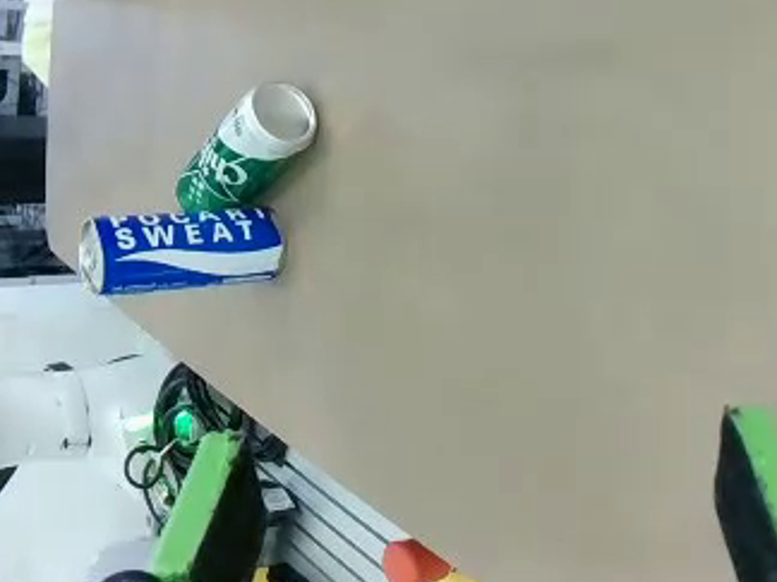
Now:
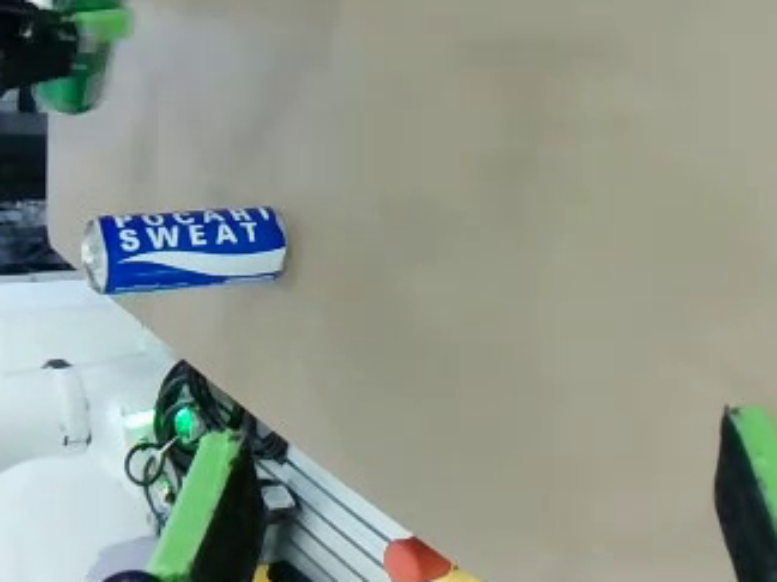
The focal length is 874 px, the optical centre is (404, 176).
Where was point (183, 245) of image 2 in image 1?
[179, 244]
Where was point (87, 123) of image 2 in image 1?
[84, 125]
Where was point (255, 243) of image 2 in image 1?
[251, 241]
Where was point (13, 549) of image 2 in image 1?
[14, 551]
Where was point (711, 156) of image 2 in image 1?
[707, 157]
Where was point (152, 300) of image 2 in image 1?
[149, 301]
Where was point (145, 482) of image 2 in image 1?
[144, 485]
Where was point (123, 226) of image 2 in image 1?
[119, 225]
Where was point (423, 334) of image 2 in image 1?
[421, 336]
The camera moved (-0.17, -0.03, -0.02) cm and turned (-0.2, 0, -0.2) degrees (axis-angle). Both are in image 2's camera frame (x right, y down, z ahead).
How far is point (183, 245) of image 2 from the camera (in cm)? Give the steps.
Same point in image 1: (179, 244)
Lens distortion: small
Corrected for the turn = (179, 244) rotated by (0.2, 0, 0.2) degrees = (179, 240)
Parallax in y = 240 - 245 = -5 px, too small to triangulate
Estimated depth: about 50.6 cm
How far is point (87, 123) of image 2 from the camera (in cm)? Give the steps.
Same point in image 1: (84, 125)
Lens distortion: too large to triangulate
Estimated depth: about 97.7 cm
